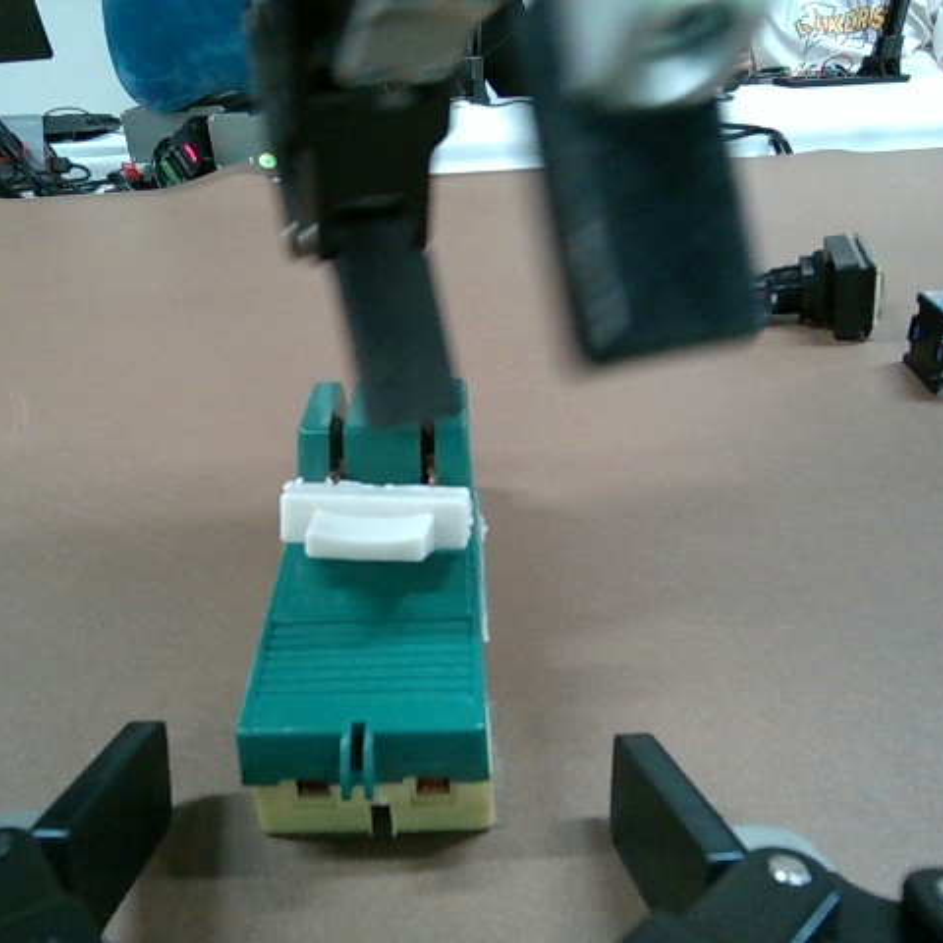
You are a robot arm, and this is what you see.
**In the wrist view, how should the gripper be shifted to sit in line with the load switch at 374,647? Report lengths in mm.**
left 2; up 33

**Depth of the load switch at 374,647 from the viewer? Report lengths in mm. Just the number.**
141

